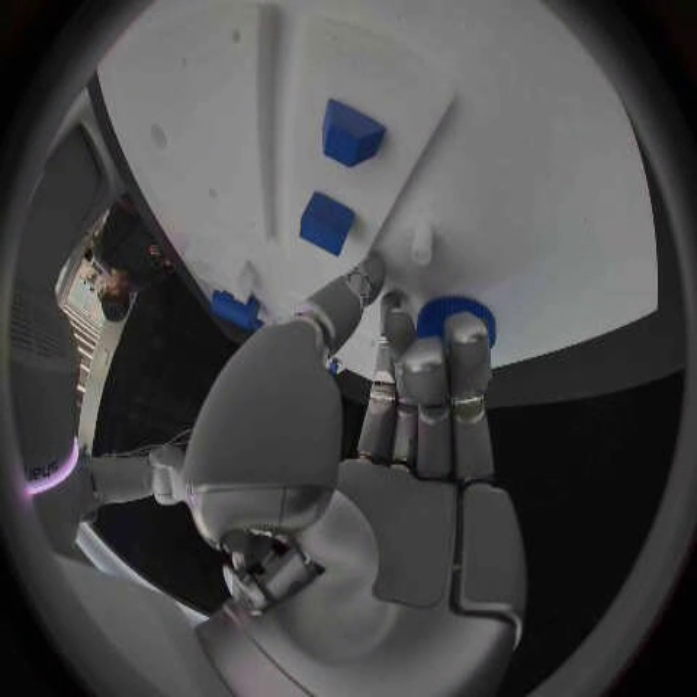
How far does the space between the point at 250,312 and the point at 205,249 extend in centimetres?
8.9

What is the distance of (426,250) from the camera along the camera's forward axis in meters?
0.083

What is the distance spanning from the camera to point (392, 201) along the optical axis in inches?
3.01

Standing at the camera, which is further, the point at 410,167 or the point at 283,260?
the point at 283,260

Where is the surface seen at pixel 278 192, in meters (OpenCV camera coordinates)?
(-0.043, -0.075, 0.100)

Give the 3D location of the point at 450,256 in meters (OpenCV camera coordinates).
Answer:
(0.056, -0.041, 0.097)

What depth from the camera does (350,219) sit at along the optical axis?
8.6cm

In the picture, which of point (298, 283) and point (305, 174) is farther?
point (298, 283)

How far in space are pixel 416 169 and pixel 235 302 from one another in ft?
0.767

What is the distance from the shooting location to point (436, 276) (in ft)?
0.369

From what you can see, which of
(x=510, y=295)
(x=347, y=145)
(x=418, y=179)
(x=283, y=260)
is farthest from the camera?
(x=283, y=260)

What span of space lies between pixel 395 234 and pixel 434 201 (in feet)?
0.091

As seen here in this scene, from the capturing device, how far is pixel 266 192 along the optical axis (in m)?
0.094

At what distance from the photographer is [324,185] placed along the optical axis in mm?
80

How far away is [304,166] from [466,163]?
0.231 feet

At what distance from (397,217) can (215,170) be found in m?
0.109

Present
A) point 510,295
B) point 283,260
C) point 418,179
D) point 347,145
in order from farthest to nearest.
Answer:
point 283,260 > point 510,295 > point 418,179 > point 347,145

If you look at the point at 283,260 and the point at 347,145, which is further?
the point at 283,260

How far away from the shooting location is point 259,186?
8.9 centimetres

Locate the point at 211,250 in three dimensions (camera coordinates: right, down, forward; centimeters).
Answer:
(-13.5, -7.7, 15.6)

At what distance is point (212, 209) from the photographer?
0.113m

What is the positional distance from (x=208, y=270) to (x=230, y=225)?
0.082 metres

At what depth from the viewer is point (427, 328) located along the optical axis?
0.137 m
